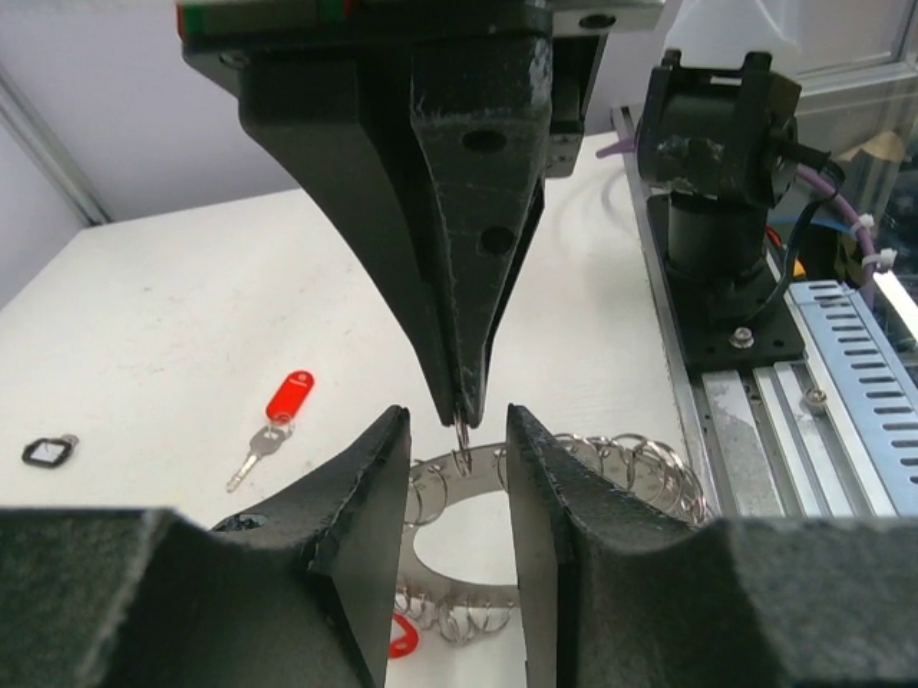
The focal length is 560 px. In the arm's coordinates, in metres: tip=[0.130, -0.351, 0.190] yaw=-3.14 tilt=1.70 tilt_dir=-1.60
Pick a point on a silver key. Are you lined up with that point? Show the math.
Silver key: at (268, 437)
Where the gripper would land if it went straight down: (460, 417)
Offset right in the picture ≈ -0.182 m
Offset up in the picture ≈ 0.150 m, ignoring height (the point only appears below the landing spot because of the viewpoint)
Picture right, in the arm's axes = (cos(yaw), sin(yaw)) = (cos(-3.14), sin(-3.14)) = (-1.000, -0.002)
Picture up, in the arm's axes = (-sin(yaw), cos(yaw)) = (0.002, -1.000)
Move = offset right × picture right + offset up × picture up = -0.182 × (-1.000, -0.002) + 0.150 × (0.002, -1.000) = (0.182, -0.150) m
Target = tip + move = (0.130, -0.351) + (0.182, -0.150) = (0.312, -0.501) m
Distance to move = √(0.182² + (-0.150)²) = 0.236 m
Lined up (within 0.02 m)? 0.236 ≥ 0.02, so no
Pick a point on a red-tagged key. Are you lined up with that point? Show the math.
Red-tagged key: at (281, 409)
Where the gripper would land if it went straight down: (460, 417)
Offset right in the picture ≈ -0.174 m
Offset up in the picture ≈ 0.169 m
Picture right, in the arm's axes = (cos(yaw), sin(yaw)) = (cos(-3.14), sin(-3.14)) = (-1.000, -0.002)
Picture up, in the arm's axes = (-sin(yaw), cos(yaw)) = (0.002, -1.000)
Move = offset right × picture right + offset up × picture up = -0.174 × (-1.000, -0.002) + 0.169 × (0.002, -1.000) = (0.174, -0.169) m
Target = tip + move = (0.130, -0.351) + (0.174, -0.169) = (0.304, -0.520) m
Distance to move = √(0.174² + (-0.169)²) = 0.243 m
Lined up (within 0.02 m)? 0.243 ≥ 0.02, so no
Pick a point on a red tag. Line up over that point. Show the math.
Red tag: at (403, 644)
Where the gripper would land if it went straight down: (460, 417)
Offset right in the picture ≈ -0.071 m
Offset up in the picture ≈ 0.007 m, ignoring height (the point only appears below the landing spot because of the viewpoint)
Picture right, in the arm's axes = (cos(yaw), sin(yaw)) = (cos(-3.14), sin(-3.14)) = (-1.000, -0.002)
Picture up, in the arm's axes = (-sin(yaw), cos(yaw)) = (0.002, -1.000)
Move = offset right × picture right + offset up × picture up = -0.071 × (-1.000, -0.002) + 0.007 × (0.002, -1.000) = (0.071, -0.007) m
Target = tip + move = (0.130, -0.351) + (0.071, -0.007) = (0.201, -0.358) m
Distance to move = √(0.071² + (-0.007)²) = 0.071 m
Lined up to begin with (within 0.02 m)? 0.071 ≥ 0.02, so no
